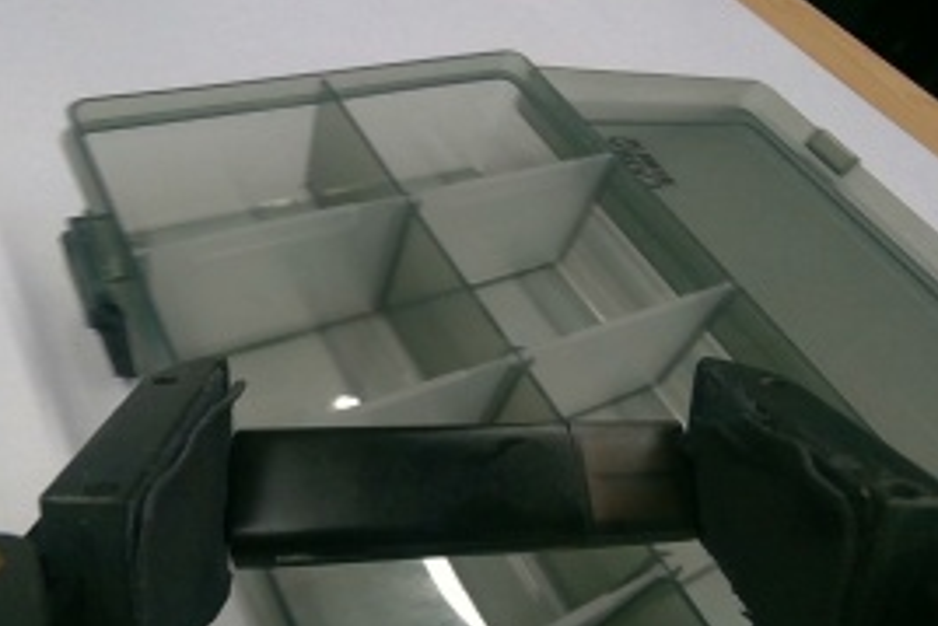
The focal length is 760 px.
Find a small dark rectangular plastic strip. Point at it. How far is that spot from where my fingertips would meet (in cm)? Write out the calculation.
Where the fingertips would meet: at (454, 404), depth ≈ 11.2 cm
Small dark rectangular plastic strip: at (449, 494), depth ≈ 8.5 cm
Forward = object depth − fingertip depth = 8.5 − 11.2 = -2.7 cm
Right of the fingertips ≈ -0.3 cm
Down from the fingertips ≈ 0.8 cm
Straight-line distance = √(forward² + right² + down²) = √((-2.7)² + (-0.3)² + 0.8²) = 2.8 cm
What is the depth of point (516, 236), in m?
0.210
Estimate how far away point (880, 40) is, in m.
1.394
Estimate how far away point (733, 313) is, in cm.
18.3
